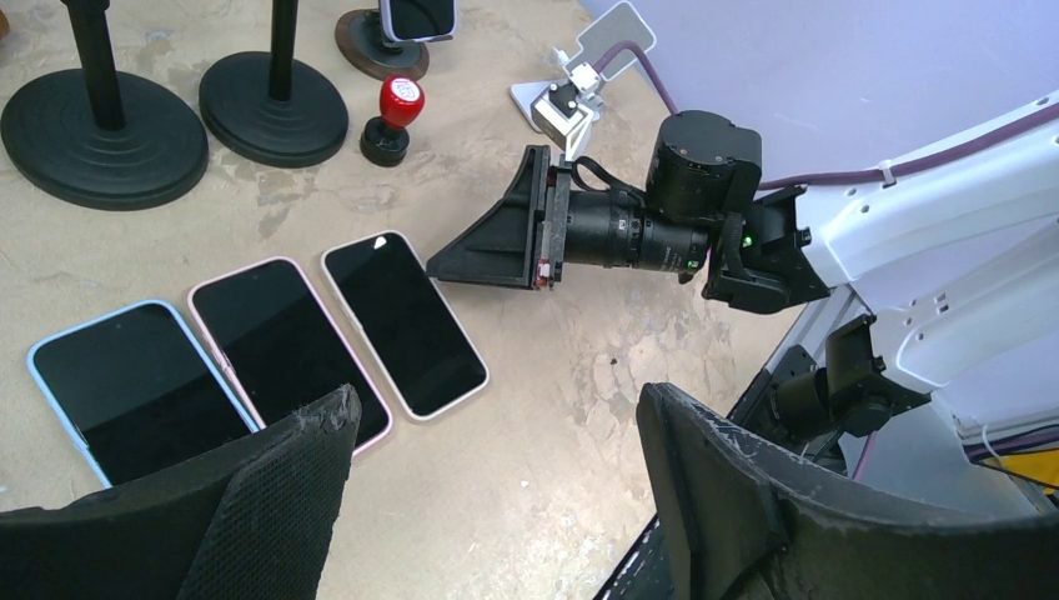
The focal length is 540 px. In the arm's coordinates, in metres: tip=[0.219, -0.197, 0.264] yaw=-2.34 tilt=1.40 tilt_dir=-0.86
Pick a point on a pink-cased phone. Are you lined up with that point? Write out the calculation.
Pink-cased phone: at (204, 330)
Going straight down, the gripper lands at: (348, 529)
Offset right in the image ≈ -0.112 m
Offset up in the image ≈ 0.107 m
Image right, in the arm's axes = (cos(yaw), sin(yaw)) = (cos(-2.34), sin(-2.34)) = (-0.696, -0.718)
Image up, in the arm's axes = (-sin(yaw), cos(yaw)) = (0.718, -0.696)
Move = offset right × image right + offset up × image up = -0.112 × (-0.696, -0.718) + 0.107 × (0.718, -0.696) = (0.155, 0.006) m
New position = tip + move = (0.219, -0.197) + (0.155, 0.006) = (0.374, -0.191) m
Length of the move = √(0.155² + 0.006²) = 0.155 m
Lined up (within 0.02 m)? 0.155 ≥ 0.02, so no
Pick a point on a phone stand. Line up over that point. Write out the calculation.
Phone stand: at (270, 103)
Going straight down, the gripper lands at: (348, 529)
Offset right in the image ≈ -0.122 m
Offset up in the image ≈ 0.305 m
Image right, in the arm's axes = (cos(yaw), sin(yaw)) = (cos(-2.34), sin(-2.34)) = (-0.696, -0.718)
Image up, in the arm's axes = (-sin(yaw), cos(yaw)) = (0.718, -0.696)
Move = offset right × image right + offset up × image up = -0.122 × (-0.696, -0.718) + 0.305 × (0.718, -0.696) = (0.304, -0.125) m
New position = tip + move = (0.219, -0.197) + (0.304, -0.125) = (0.523, -0.322) m
Length of the move = √(0.304² + (-0.125)²) = 0.329 m
Lined up already (within 0.02 m)? 0.329 ≥ 0.02, so no
